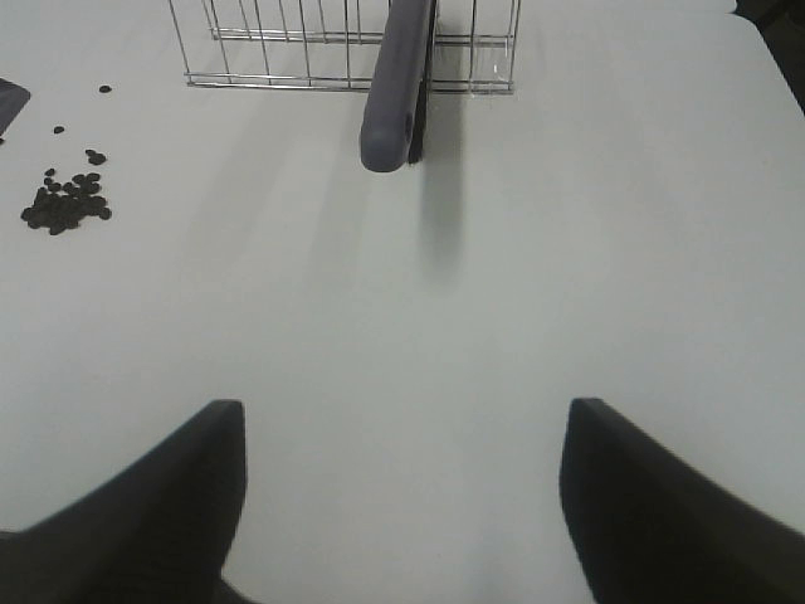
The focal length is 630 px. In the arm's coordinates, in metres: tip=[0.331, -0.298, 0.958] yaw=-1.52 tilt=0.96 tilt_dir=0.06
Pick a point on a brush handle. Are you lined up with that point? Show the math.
Brush handle: at (391, 101)
Where the gripper would land, going straight down: below the image
Offset right in the image: about -0.004 m
Offset up in the image: about 0.245 m
Image right, in the arm's axes = (cos(yaw), sin(yaw)) = (cos(-1.52), sin(-1.52)) = (0.051, -0.999)
Image up, in the arm's axes = (-sin(yaw), cos(yaw)) = (0.999, 0.051)
Move = offset right * image right + offset up * image up = -0.004 * (0.051, -0.999) + 0.245 * (0.999, 0.051) = (0.245, 0.016) m
Target = tip + move = (0.331, -0.298) + (0.245, 0.016) = (0.576, -0.282) m
Length of the move = sqrt(0.245^2 + 0.016^2) = 0.246 m
Lined up (within 0.02 m)? 0.246 >= 0.02, so no
